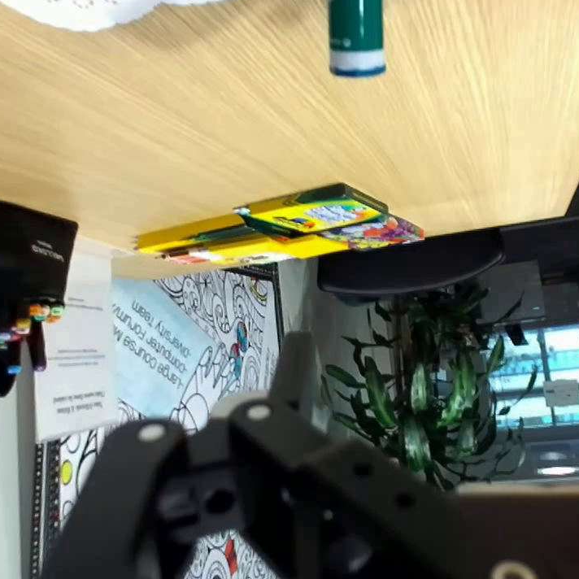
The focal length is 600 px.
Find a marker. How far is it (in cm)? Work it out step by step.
Pixel: (355, 34)
Edges: (328, 36), (383, 34)
Apparent size = sqrt((383 - 328)^2 + (36 - 34)^2) = 55 px
Actual size: about 1.8 cm
Depth = focal length * actual size / apparent size = 600 * 1.8 / 55 = 19.6 cm
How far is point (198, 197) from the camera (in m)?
0.728
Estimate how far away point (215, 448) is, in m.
0.112
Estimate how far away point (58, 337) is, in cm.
84.7
